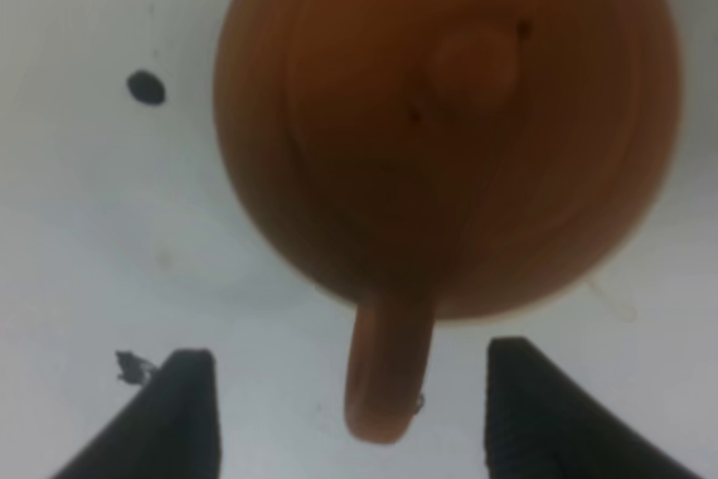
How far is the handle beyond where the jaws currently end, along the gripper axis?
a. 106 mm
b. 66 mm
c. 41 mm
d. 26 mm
d.
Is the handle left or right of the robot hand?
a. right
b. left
a.
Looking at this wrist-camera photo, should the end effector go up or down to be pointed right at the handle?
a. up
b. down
b.
